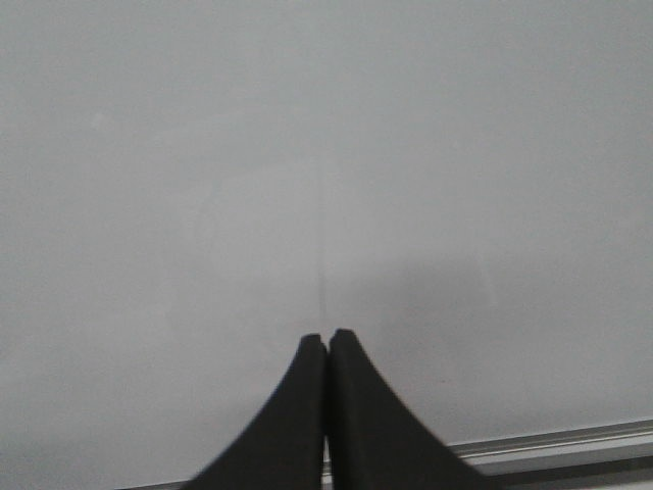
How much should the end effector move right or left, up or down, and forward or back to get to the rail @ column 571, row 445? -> 109 millimetres to the right, 98 millimetres down, 80 millimetres forward
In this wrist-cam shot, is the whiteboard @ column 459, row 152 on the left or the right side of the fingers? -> right
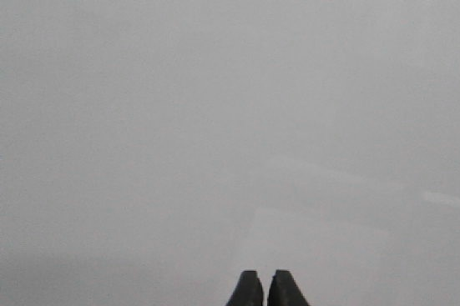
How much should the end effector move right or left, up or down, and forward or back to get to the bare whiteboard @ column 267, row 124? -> 2 millimetres to the right, 30 millimetres up, 95 millimetres forward
